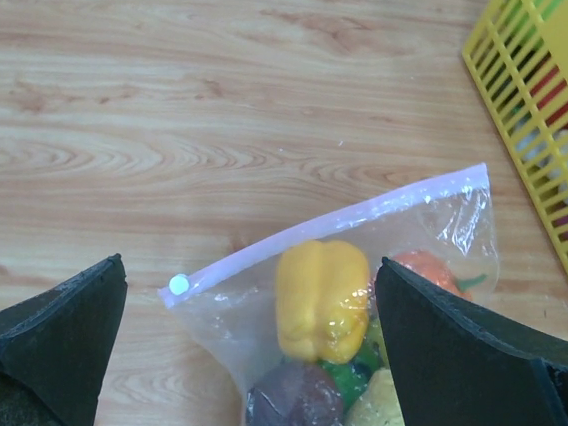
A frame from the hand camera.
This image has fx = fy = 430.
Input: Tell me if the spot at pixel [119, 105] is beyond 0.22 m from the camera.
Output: Yes.
